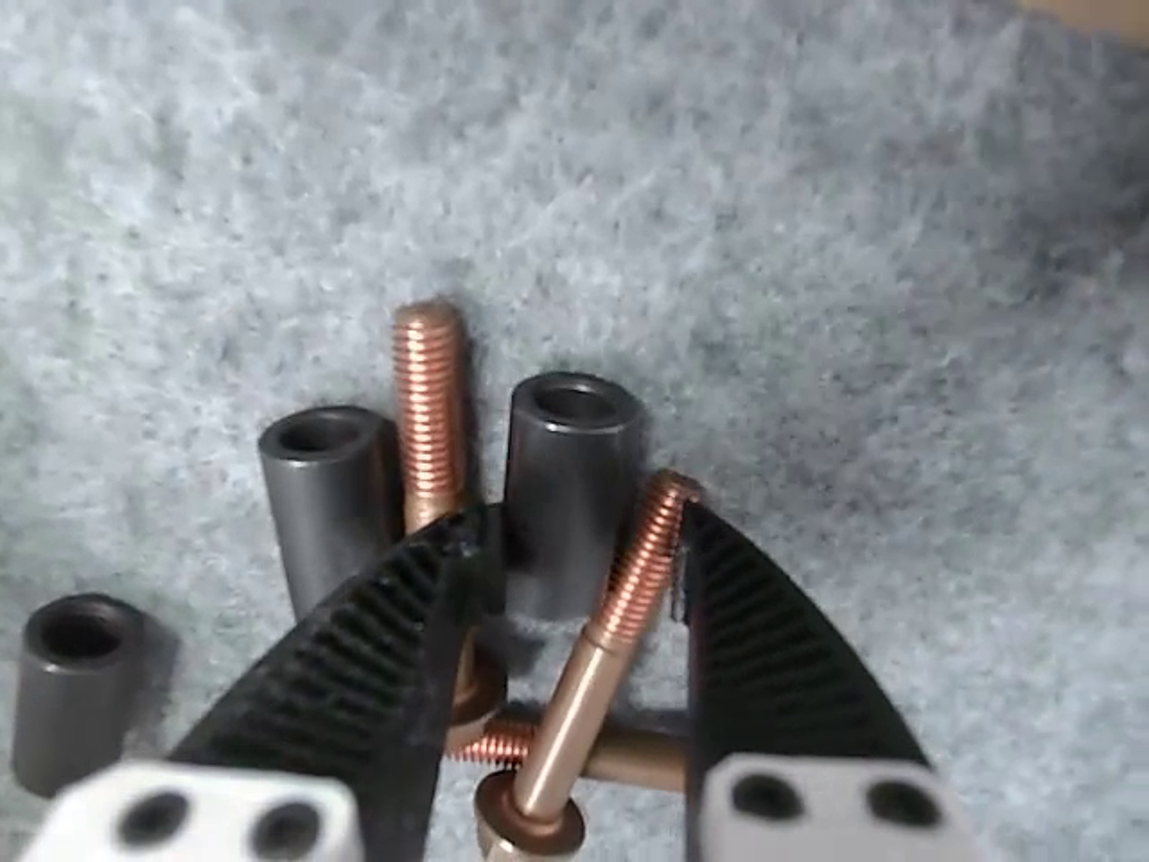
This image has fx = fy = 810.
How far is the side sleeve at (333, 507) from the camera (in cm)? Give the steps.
True size ≈ 1.9 cm
Opposite edges: (272, 521), (402, 492)
Size in pixels = √((402 - 272)² + (521 - 492)²) = 133 px
Depth = focal length × true size / size in pixels = 810 × 1.9 / 133 = 11.6 cm
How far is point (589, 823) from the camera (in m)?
0.164
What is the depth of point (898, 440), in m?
0.121
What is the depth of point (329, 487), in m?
0.112
